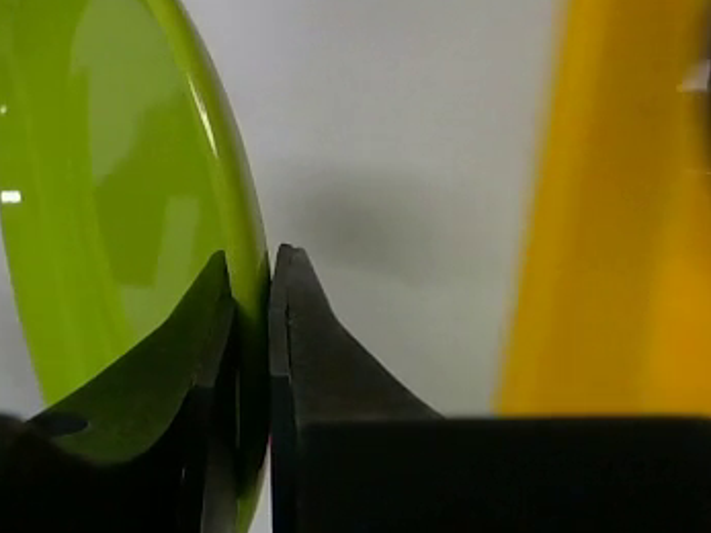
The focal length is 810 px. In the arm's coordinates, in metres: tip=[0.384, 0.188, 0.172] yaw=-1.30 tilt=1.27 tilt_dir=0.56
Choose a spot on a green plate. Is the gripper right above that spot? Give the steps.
Green plate: at (121, 183)
Going straight down, the gripper lands at: (594, 318)
Error right in the picture ≈ -0.058 m
Error up in the picture ≈ 0.029 m
Picture right, in the arm's axes = (cos(yaw), sin(yaw)) = (cos(-1.30), sin(-1.30)) = (0.267, -0.964)
Picture up, in the arm's axes = (-sin(yaw), cos(yaw)) = (0.964, 0.267)
Move = error right · picture right + error up · picture up = -0.058 · (0.267, -0.964) + 0.029 · (0.964, 0.267) = (0.012, 0.064) m
New position = tip + move = (0.384, 0.188) + (0.012, 0.064) = (0.396, 0.252) m
Distance to move = √(0.012² + 0.064²) = 0.065 m
Lined up (within 0.02 m)? 0.065 ≥ 0.02, so no
